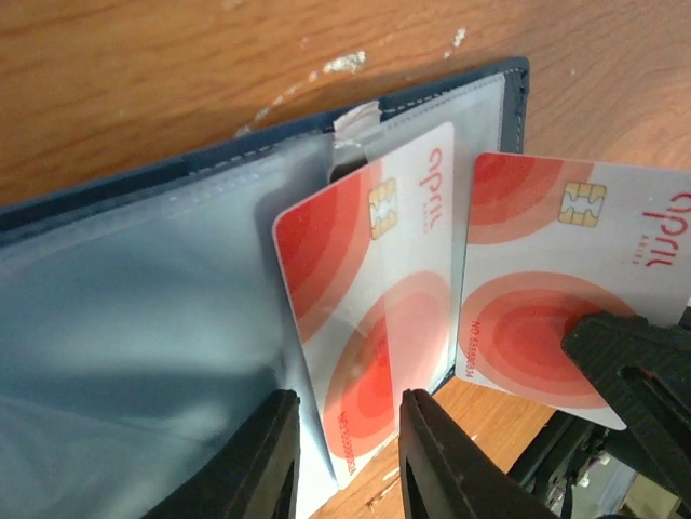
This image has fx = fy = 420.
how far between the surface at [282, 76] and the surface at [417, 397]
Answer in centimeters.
Somewhere around 6.7cm.
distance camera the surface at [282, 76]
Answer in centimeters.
Around 7.5cm.
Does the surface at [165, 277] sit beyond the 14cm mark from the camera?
nope
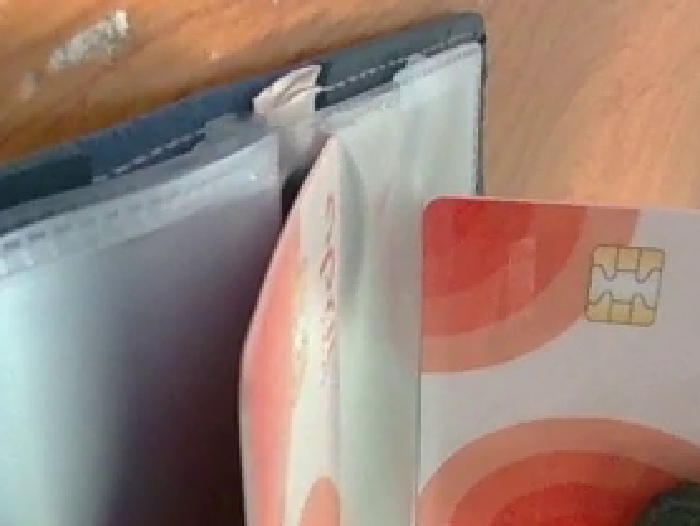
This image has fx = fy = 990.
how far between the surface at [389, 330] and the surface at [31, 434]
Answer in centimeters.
Somewhere around 6.8cm.
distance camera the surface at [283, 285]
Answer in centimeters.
Around 8.4cm.
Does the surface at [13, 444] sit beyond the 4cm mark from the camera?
yep
